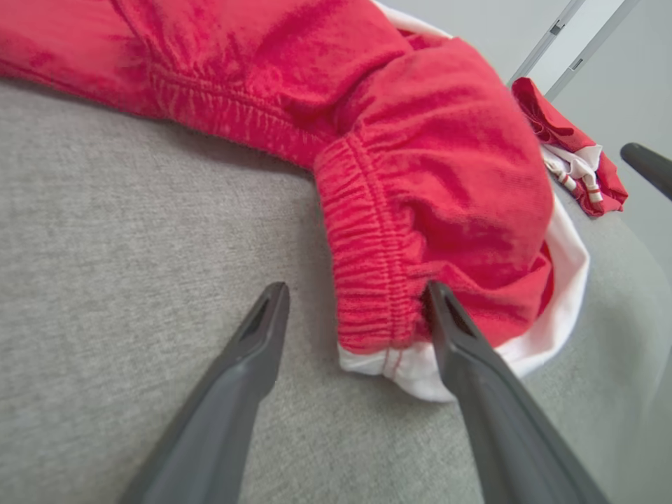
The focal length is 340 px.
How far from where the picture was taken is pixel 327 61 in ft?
0.404

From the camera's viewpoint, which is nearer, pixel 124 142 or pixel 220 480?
pixel 220 480

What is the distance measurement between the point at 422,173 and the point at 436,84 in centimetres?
3.1

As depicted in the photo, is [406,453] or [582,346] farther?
[582,346]

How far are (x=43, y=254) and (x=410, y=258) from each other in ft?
0.315

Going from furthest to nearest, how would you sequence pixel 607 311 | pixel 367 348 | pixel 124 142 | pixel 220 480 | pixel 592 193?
pixel 592 193, pixel 607 311, pixel 124 142, pixel 367 348, pixel 220 480

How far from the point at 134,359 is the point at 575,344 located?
216mm

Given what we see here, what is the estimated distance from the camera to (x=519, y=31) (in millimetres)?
854

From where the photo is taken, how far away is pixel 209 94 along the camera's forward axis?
4.58 inches

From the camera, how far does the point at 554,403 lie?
0.153 metres

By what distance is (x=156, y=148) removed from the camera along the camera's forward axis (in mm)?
128

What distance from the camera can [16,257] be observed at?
0.089 m

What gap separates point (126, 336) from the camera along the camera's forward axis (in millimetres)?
91

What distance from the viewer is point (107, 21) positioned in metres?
0.134

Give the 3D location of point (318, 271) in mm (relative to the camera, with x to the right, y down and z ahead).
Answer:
(-7, 7, 130)

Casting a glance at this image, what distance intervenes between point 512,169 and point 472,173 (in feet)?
0.042

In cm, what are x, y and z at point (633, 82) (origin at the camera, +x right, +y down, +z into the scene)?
(74.8, -42.7, 77.8)

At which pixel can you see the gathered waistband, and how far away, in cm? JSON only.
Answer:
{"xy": [365, 279], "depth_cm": 9.3}
